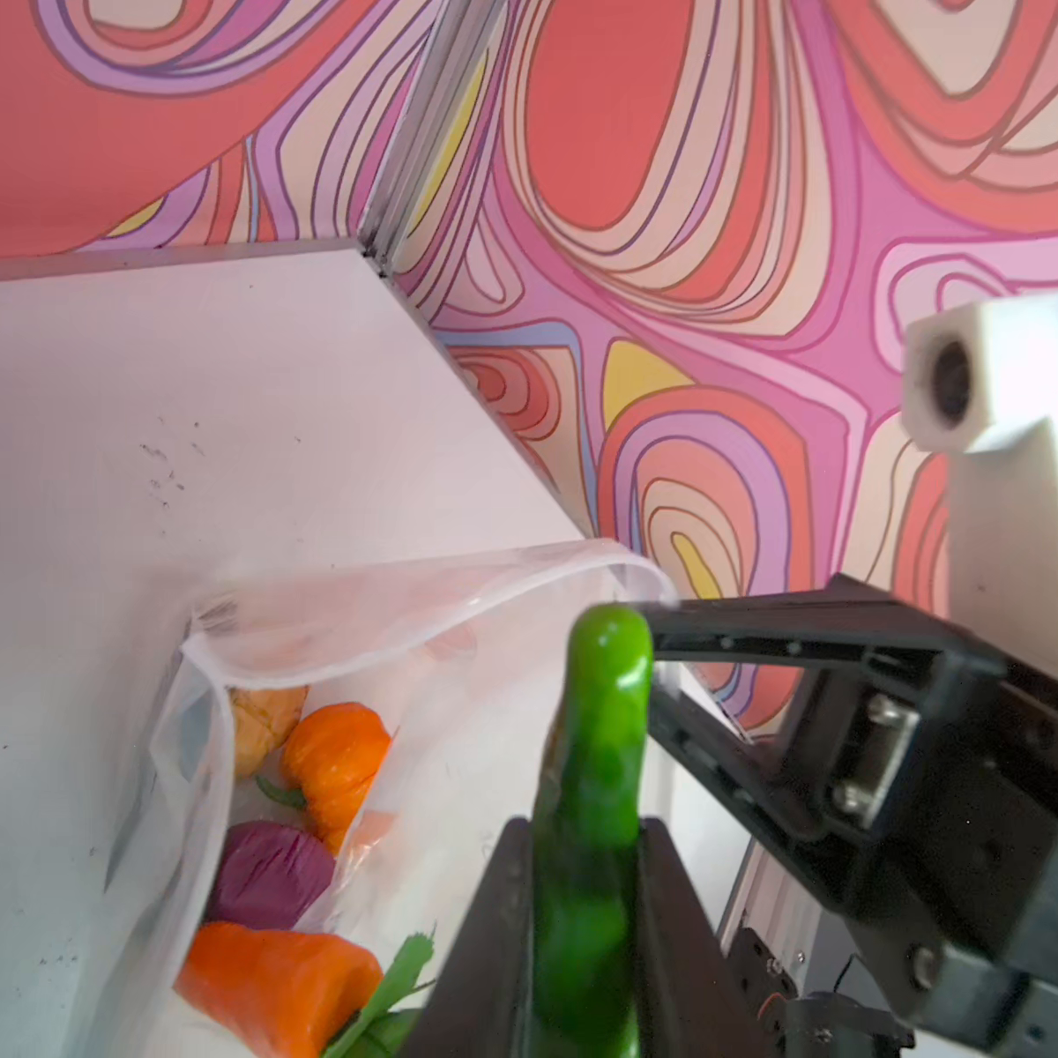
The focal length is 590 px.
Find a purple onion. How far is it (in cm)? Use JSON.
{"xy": [266, 871], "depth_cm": 27.8}
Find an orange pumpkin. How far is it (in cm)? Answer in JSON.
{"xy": [335, 750], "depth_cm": 32.8}
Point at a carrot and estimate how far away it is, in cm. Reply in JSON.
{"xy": [271, 979], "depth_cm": 21.3}
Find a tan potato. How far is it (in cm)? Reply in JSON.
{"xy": [262, 724], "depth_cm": 33.3}
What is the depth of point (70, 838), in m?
0.301
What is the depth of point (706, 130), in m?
0.493
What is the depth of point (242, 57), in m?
0.464
